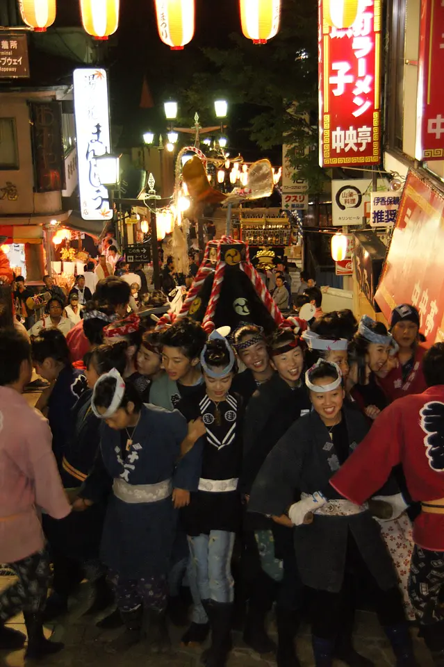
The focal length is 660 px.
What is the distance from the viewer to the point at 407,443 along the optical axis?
4.02 meters

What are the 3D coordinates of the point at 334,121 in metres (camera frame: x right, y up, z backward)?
(2.13, 4.00, -12.41)

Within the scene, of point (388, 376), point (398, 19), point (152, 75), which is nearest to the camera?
point (388, 376)

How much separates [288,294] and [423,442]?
1308 cm

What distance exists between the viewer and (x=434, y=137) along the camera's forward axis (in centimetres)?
622

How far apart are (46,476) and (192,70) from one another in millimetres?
33953

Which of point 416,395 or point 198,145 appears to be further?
point 198,145

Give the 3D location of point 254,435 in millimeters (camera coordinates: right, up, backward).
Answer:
(237, -740, -4773)

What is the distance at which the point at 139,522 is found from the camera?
4.53 meters

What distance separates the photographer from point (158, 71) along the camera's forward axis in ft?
127

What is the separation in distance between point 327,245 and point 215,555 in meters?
26.4

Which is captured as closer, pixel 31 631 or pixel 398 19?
pixel 31 631

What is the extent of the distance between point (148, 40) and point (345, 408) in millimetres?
37173

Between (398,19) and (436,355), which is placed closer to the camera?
(436,355)

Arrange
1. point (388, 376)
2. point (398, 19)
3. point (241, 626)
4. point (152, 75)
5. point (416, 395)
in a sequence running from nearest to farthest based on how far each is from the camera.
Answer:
point (416, 395), point (241, 626), point (388, 376), point (398, 19), point (152, 75)

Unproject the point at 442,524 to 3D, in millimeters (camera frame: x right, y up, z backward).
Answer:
(1348, -1171, -4020)

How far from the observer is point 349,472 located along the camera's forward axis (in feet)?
13.2

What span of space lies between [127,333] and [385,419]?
8.56ft

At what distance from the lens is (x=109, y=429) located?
15.0ft

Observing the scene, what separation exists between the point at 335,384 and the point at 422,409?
53 cm

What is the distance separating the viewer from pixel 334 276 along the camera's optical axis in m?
26.6

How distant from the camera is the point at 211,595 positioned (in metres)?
4.54

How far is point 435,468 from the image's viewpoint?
155 inches
